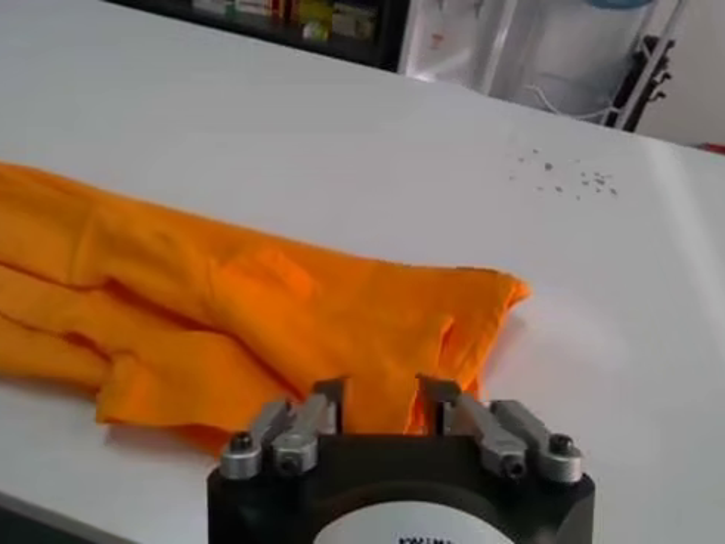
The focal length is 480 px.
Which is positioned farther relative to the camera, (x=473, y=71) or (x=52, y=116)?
(x=473, y=71)

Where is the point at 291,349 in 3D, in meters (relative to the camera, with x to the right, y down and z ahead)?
(-0.041, 0.045, 0.280)

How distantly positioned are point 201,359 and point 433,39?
1462mm

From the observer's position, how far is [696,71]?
1.69 metres

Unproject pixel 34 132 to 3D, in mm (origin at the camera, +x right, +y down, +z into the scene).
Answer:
(-294, -125, 430)

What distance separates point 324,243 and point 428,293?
0.10 m

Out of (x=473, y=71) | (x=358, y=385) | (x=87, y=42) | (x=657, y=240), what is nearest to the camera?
(x=358, y=385)

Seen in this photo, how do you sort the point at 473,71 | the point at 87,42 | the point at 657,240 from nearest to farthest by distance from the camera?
the point at 657,240 → the point at 87,42 → the point at 473,71

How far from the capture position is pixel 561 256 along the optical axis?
40.5cm

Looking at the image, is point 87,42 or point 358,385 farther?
point 87,42

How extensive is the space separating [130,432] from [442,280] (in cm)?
20.6

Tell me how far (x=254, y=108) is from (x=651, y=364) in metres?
0.44

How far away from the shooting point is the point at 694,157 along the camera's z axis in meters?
0.59

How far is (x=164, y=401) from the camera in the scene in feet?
0.82

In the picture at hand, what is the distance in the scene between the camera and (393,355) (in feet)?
0.93

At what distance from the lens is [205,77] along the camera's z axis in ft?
1.82

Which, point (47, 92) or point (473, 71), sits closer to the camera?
point (47, 92)

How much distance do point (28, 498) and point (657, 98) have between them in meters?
2.11

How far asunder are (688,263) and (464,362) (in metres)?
0.27

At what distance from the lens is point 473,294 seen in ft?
1.03

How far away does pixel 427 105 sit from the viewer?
0.59 m

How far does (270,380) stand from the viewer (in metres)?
0.28

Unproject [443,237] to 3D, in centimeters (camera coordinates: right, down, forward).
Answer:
(6.7, -2.9, 40.1)
